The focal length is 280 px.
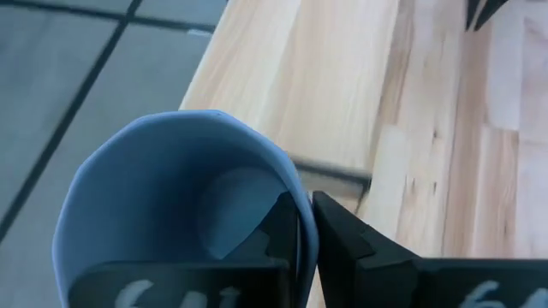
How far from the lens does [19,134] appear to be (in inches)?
64.23

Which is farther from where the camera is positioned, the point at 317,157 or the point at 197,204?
the point at 317,157

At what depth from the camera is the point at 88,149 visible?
151.9 centimetres

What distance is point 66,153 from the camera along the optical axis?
5.029 ft

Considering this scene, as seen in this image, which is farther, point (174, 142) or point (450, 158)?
point (450, 158)

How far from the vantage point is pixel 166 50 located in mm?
1688

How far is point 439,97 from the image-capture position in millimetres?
409

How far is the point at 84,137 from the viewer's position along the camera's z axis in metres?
1.553

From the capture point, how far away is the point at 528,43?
16.45 inches

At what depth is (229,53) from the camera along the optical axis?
308 millimetres

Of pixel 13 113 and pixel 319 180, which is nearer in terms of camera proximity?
pixel 319 180

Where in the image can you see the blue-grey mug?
[185,205]

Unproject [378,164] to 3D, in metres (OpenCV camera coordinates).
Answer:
(0.144, 0.011, 0.389)

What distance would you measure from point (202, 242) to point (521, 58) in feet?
1.709

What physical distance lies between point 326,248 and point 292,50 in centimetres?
26.0

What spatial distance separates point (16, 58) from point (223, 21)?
2.360m

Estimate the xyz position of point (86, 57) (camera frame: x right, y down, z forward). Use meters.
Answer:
(-1.235, -0.645, 1.778)

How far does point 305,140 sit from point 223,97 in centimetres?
9.8
